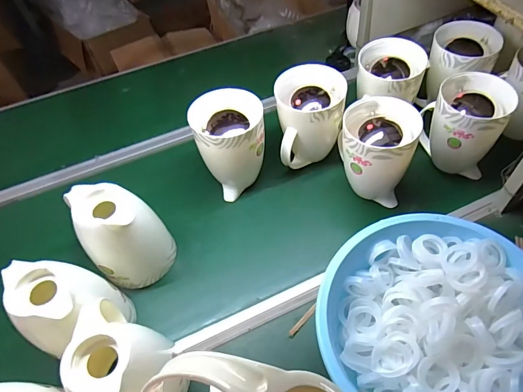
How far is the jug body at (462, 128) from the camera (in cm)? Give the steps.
Opposite edges: (489, 73), (440, 170)
Real size ≈ 24.6 cm
Size in pixels = √((489 - 440)² + (170 - 73)²) = 109 px
Focal length ≈ 370 px
Depth = focal length · real size / size in pixels = 370 · 24.6 / 109 = 83.5 cm
